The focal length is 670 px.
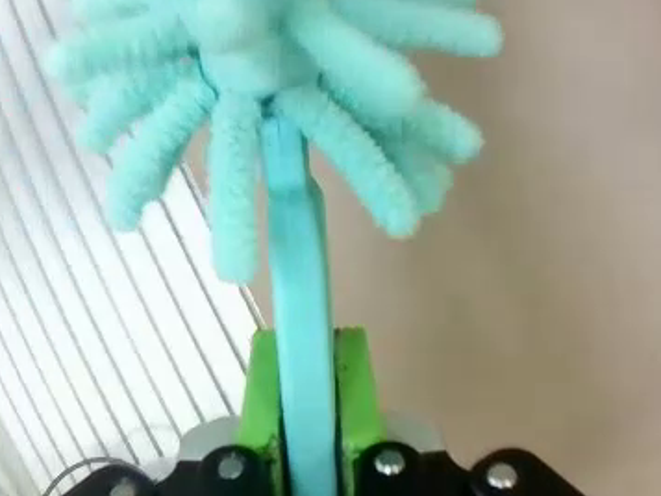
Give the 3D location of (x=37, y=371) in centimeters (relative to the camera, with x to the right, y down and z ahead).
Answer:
(-28.0, 12.3, 60.0)

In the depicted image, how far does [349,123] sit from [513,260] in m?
0.230

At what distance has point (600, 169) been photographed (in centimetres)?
29.1

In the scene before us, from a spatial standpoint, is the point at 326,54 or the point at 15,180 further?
the point at 15,180

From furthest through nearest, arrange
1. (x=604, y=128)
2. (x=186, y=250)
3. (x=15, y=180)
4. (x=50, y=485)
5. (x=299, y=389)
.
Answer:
(x=50, y=485), (x=15, y=180), (x=186, y=250), (x=604, y=128), (x=299, y=389)

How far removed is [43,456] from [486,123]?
554 mm

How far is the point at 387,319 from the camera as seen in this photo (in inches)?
13.16

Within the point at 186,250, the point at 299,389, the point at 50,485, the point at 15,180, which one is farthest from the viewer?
the point at 50,485

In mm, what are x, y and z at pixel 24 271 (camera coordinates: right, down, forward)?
(-284, 25, 582)

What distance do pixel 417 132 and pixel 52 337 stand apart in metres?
0.564

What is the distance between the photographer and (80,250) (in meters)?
0.557

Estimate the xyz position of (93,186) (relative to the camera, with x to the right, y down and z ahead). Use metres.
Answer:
(-0.200, -0.051, 0.541)

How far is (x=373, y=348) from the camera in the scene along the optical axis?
0.339 m

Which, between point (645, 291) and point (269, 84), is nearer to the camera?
point (269, 84)

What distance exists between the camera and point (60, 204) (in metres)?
0.555

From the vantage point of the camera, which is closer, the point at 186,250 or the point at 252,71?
the point at 252,71

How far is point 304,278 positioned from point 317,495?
0.040m

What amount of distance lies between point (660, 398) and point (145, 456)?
1.468 ft

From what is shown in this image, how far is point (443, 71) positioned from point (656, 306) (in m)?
0.152

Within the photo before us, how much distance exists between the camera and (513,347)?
31.8 centimetres

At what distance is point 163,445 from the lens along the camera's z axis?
569mm

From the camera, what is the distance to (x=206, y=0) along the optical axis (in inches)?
3.47

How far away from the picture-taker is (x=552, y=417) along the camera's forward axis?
0.319 meters
